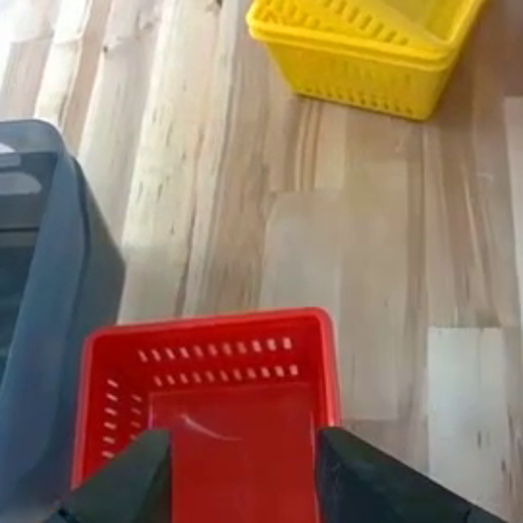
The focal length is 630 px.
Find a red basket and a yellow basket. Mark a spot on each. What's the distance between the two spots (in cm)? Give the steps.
Red basket: at (220, 381), depth ≈ 31.9 cm
Yellow basket: at (346, 68), depth ≈ 33.8 cm
Gap in the image plane ≈ 18.2 cm
Depth gap = 33.8 − 31.9 = 1.9 cm
Straight-line distance = √(gap in the image plane² + depth gap²) = √(18.2² + 1.9²) = 18.3 cm
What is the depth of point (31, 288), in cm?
26.2
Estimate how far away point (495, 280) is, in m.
0.312
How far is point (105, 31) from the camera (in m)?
0.458
